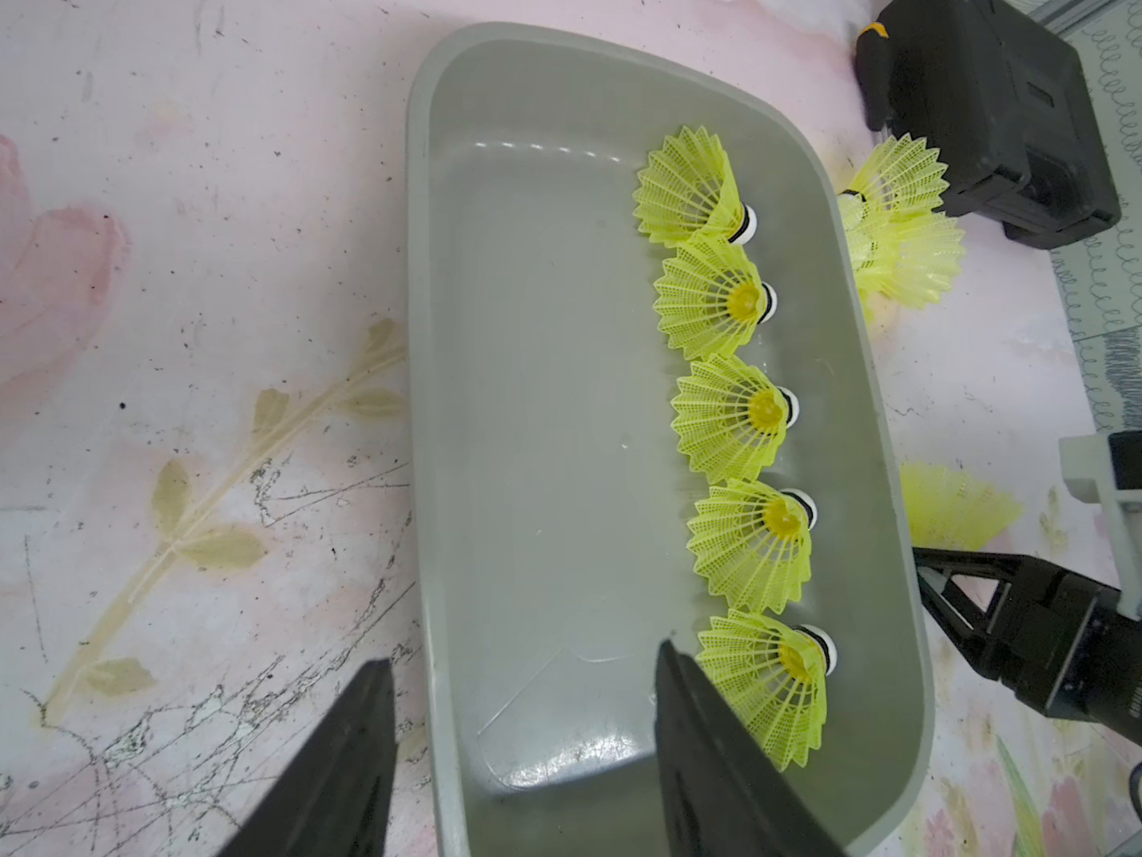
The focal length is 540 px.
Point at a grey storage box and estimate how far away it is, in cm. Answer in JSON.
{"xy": [415, 334], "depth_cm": 19.1}
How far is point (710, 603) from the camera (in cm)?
29.3
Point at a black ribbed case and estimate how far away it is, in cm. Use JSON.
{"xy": [992, 101], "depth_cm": 42.8}
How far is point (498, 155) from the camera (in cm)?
28.9
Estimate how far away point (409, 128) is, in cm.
20.7
